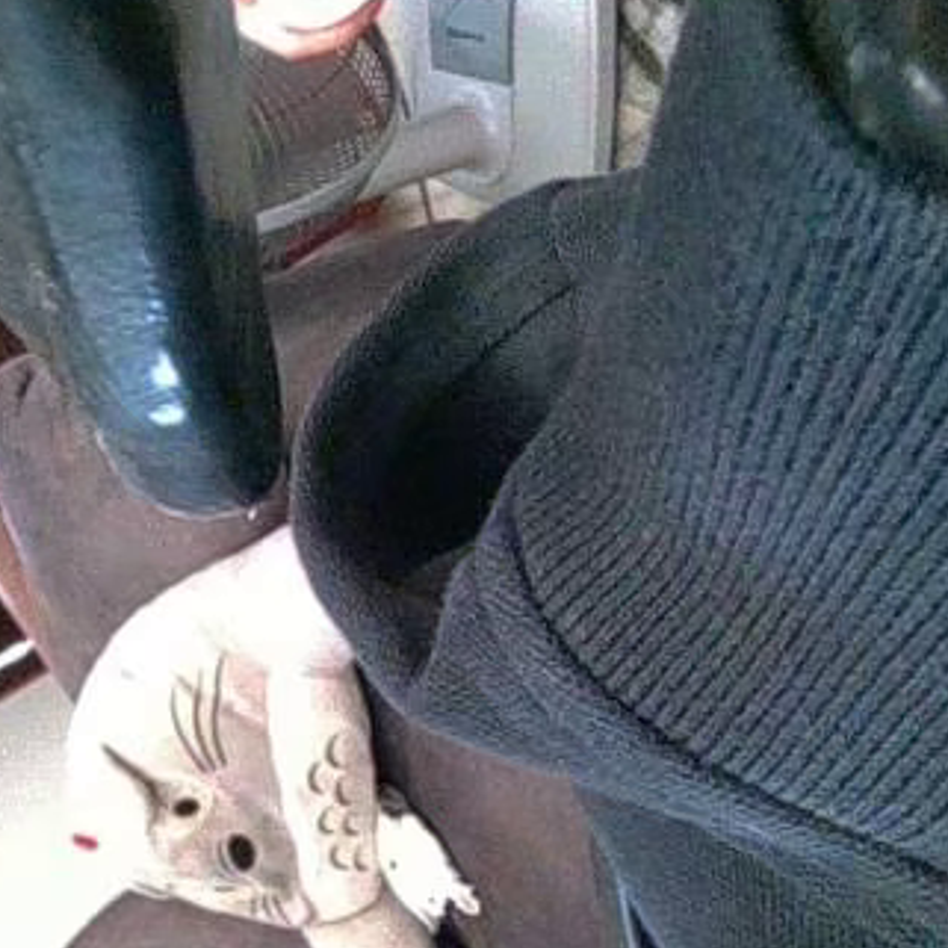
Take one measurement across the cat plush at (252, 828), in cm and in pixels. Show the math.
Physical span ≈ 19.2 cm
Endpoints: (133, 891), (374, 766)
Span in the image = √((374 − 133)² + (891 − 766)²) = 271 px
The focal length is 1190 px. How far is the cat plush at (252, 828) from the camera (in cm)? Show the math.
Depth = focal length × physical span ÷ span in the image = 1190 × 19.2 ÷ 271 = 84.3 cm
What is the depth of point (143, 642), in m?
0.762
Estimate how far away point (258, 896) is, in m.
0.873
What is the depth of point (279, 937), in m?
0.991
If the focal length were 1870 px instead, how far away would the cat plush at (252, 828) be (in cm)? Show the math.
Depth = focal length × physical span ÷ span in the image = 1870 × 19.2 ÷ 271 = 132.5 cm
